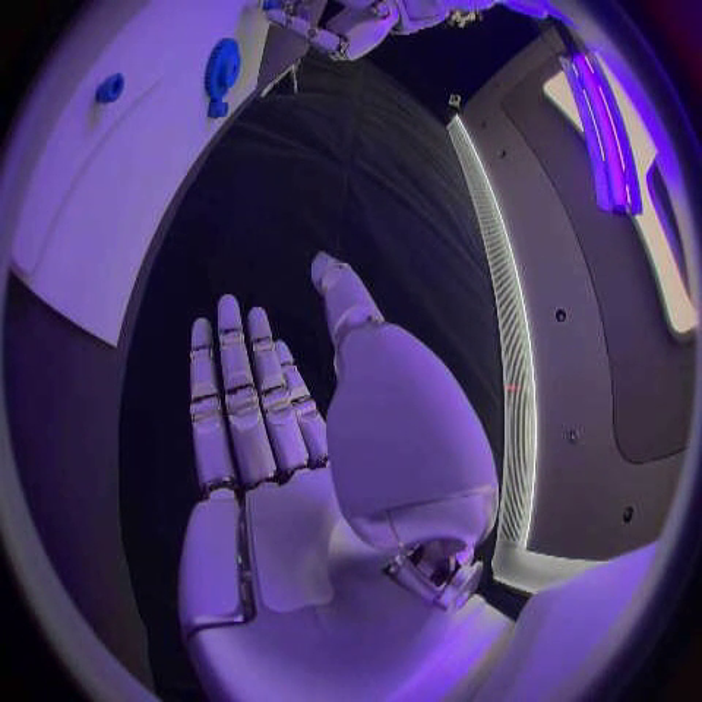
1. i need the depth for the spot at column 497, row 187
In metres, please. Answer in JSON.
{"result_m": 1.288}
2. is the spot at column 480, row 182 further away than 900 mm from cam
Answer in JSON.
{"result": true}
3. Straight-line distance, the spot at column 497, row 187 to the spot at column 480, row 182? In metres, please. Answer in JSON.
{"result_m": 0.182}
